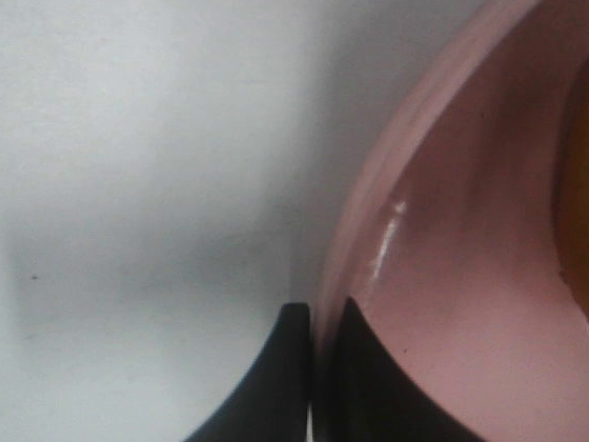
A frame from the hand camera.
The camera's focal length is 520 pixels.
The depth of pixel x=557, y=128 is 11.7 centimeters.
The depth of pixel x=564, y=284 is 13.2 centimeters.
The depth of pixel x=573, y=206 is 11.9 centimeters.
The depth of pixel x=230, y=326 is 12.9 centimeters.
The depth of pixel x=444, y=435 is 7.1 centimeters.
The depth of pixel x=379, y=396 is 8.1 centimeters.
